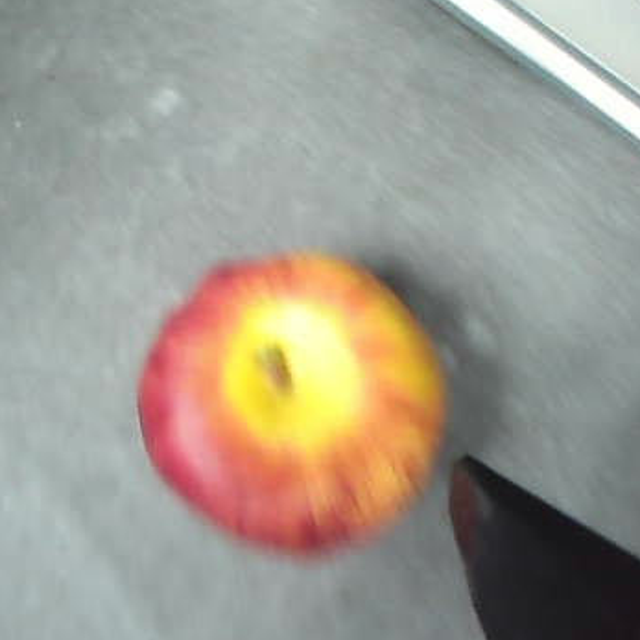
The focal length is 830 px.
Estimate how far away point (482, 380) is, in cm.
23.2
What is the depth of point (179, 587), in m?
0.23
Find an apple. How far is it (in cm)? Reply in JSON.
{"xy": [292, 391], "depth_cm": 18.2}
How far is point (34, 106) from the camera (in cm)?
28.4
